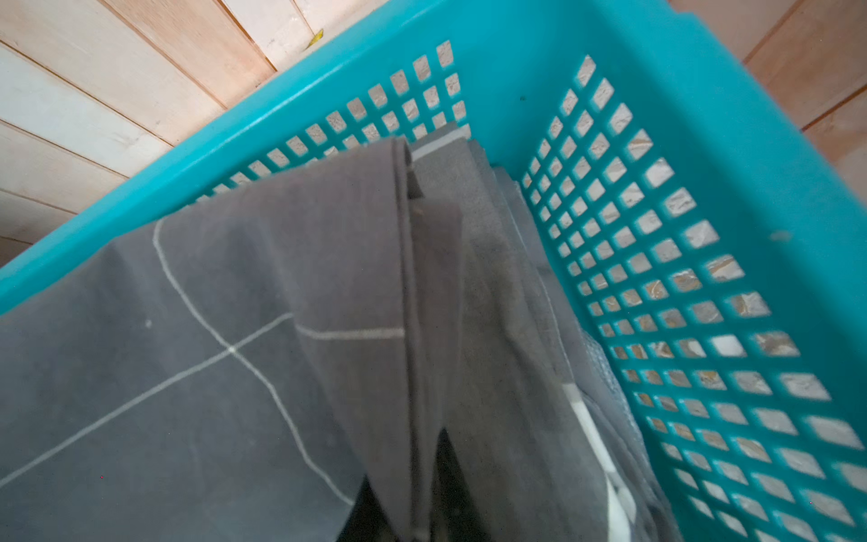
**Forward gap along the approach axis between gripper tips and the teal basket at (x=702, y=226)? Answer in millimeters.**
20 mm more.

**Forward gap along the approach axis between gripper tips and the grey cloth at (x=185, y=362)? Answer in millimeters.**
14 mm more.

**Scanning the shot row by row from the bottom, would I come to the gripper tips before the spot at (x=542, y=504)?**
No.

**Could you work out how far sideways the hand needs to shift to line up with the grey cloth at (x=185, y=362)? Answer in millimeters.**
Roughly 79 mm left for the grey cloth at (x=185, y=362).

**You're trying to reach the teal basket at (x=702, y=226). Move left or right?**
It's right for the teal basket at (x=702, y=226).

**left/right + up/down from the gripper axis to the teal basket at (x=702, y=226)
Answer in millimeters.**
The alignment correction needed for the teal basket at (x=702, y=226) in the gripper's own frame is 79 mm right and 59 mm up.

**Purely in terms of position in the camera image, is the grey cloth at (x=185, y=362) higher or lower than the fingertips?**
The grey cloth at (x=185, y=362) is higher in the camera image.

